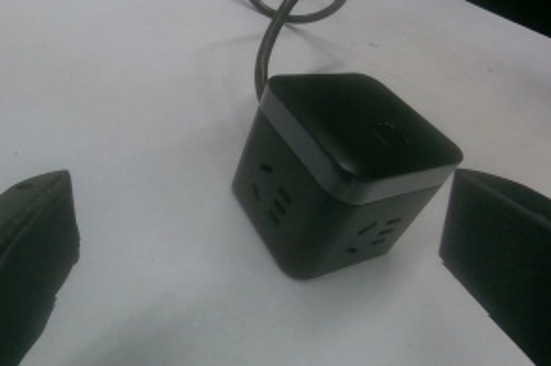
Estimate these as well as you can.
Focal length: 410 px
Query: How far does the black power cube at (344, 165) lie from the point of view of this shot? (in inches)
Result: 5.0 in
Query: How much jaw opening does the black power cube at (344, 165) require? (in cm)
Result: 7.6 cm
